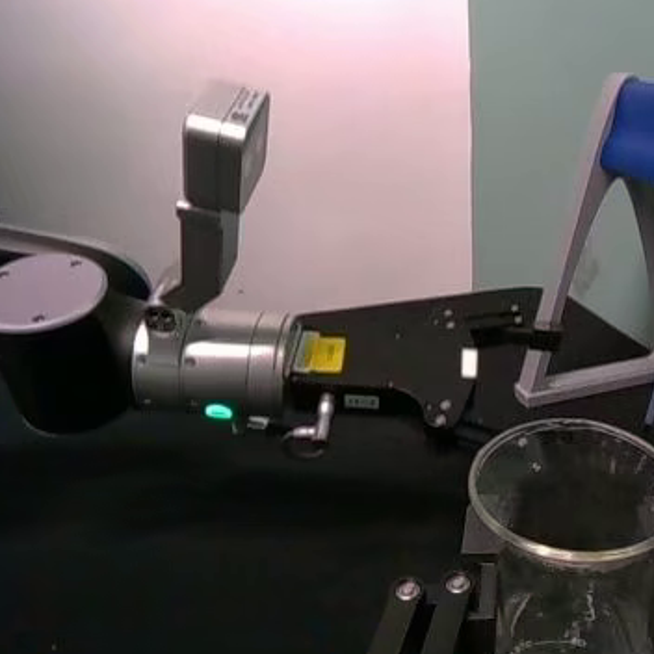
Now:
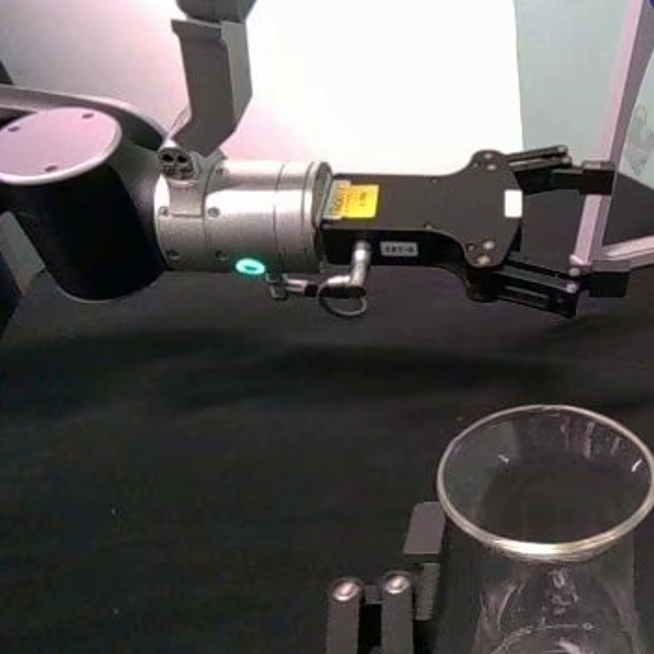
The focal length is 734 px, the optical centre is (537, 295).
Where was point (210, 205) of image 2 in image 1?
[187, 355]
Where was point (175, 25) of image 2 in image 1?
[179, 210]
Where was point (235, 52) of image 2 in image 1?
[229, 236]
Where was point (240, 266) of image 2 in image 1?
[209, 411]
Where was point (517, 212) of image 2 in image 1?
[472, 372]
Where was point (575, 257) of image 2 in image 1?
[519, 387]
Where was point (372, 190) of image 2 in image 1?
[339, 344]
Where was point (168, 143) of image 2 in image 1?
[155, 301]
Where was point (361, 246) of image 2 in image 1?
[326, 398]
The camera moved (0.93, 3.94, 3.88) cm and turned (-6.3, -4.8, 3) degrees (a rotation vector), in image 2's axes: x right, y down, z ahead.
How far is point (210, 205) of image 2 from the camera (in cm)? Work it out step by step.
In image 1: (187, 355)
Lens distortion: small
With the camera's turn undone = (187, 355) rotated by (6.3, 4.8, -3) degrees = (262, 289)
Parallax in y = 289 − 205 = 84 px
Pixels from centre = 289 − 295 = -6 px
Depth = (focal length × move down − pixels from centre × move ahead) / parallax = (734 × 3.94 − (-6) × 3.88) / 84 = (2891.96 − (-23.28)) / 84 = 2915.24 / 84 = 34.7 cm
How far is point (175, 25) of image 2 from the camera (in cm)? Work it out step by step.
In image 1: (179, 210)
Lens distortion: small
With the camera's turn undone = (179, 210) rotated by (6.3, 4.8, -3) degrees = (241, 149)
Parallax in y = 149 − 25 = 124 px
Pixels from centre = 149 − 295 = -146 px
Depth = (focal length × move down − pixels from centre × move ahead) / parallax = (734 × 3.94 − (-146) × 3.88) / 124 = (2891.96 − (-566.48)) / 124 = 3458.44 / 124 = 27.9 cm
